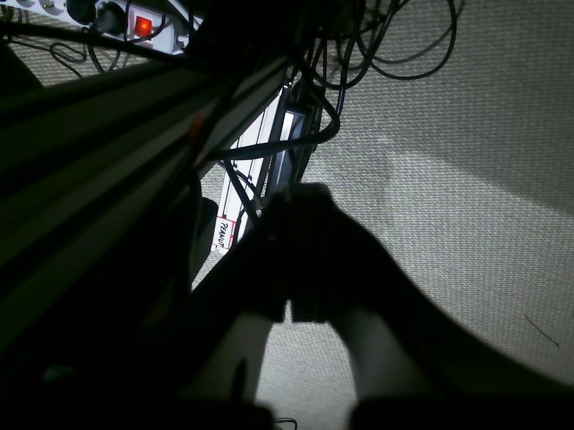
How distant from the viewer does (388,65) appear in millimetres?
471

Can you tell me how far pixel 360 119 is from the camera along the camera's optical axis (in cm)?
51.9

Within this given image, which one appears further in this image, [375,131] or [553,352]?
[553,352]

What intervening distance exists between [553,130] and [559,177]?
0.086 m

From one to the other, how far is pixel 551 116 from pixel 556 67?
7.0 centimetres

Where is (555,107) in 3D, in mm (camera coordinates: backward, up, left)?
(-455, 158, -394)

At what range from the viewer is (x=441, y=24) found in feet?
1.415

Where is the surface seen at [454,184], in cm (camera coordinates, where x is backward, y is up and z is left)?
(-54.9, 5.3, -28.9)

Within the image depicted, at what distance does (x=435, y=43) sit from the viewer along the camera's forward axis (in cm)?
44.5

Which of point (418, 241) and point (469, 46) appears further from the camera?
point (418, 241)

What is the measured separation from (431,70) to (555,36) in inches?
6.17

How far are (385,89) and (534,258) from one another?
43.8cm

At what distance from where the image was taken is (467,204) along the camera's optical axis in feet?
1.852

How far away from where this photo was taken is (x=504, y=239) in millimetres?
589

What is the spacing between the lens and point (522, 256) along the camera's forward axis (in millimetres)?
600

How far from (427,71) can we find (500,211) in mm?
282

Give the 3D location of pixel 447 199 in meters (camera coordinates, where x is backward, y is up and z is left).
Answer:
(-0.566, 0.028, -0.286)

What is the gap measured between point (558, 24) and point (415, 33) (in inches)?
7.11

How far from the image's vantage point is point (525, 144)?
49.2 centimetres

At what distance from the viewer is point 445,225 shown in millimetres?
595

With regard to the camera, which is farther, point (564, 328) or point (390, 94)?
point (564, 328)
